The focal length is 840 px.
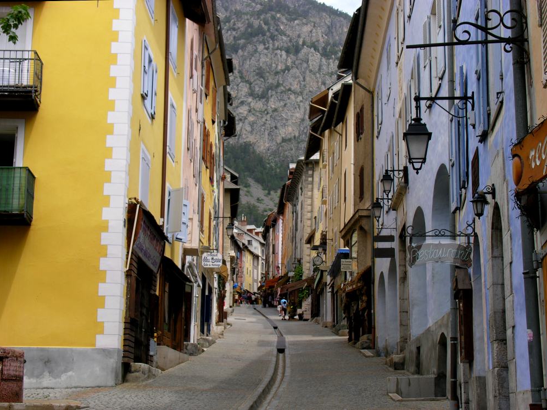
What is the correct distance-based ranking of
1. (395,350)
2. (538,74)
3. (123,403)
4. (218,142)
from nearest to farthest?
(538,74)
(123,403)
(395,350)
(218,142)

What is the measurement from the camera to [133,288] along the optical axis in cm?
1750

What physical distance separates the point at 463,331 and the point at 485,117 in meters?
3.74

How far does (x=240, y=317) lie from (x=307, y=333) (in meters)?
16.7

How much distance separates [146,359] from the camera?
769 inches

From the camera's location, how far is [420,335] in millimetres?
19518

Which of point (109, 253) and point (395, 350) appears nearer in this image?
point (109, 253)

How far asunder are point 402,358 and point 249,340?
13297 millimetres

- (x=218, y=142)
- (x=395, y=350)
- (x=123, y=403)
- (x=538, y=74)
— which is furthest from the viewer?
(x=218, y=142)

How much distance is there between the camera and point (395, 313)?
25.9 metres

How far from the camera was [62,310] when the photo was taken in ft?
54.4

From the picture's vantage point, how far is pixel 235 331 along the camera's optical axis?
3950cm

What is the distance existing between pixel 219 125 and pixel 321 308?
541 inches

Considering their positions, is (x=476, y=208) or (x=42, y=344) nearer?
(x=476, y=208)

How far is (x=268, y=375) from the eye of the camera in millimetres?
19719

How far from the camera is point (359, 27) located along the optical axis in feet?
96.9

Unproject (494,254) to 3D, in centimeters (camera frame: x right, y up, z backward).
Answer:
(300, -67, -1145)

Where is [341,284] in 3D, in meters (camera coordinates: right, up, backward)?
(3.06, -3.60, -38.13)

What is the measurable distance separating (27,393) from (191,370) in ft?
19.9

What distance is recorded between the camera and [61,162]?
17.1 meters

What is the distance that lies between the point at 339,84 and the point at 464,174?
108 ft

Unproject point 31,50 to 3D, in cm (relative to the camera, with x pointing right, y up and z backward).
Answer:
(-491, 314, -1714)
